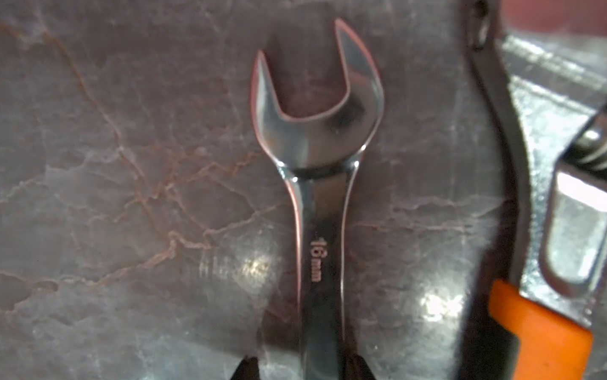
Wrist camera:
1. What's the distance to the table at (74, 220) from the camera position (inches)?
3.8 inches
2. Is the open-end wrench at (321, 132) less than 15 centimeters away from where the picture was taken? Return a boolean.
true
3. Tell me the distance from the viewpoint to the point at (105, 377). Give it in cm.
11.3 centimeters
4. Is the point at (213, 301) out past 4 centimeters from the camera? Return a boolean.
true
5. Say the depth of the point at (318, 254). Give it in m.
0.082 meters
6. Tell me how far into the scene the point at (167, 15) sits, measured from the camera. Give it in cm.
7.7 centimeters
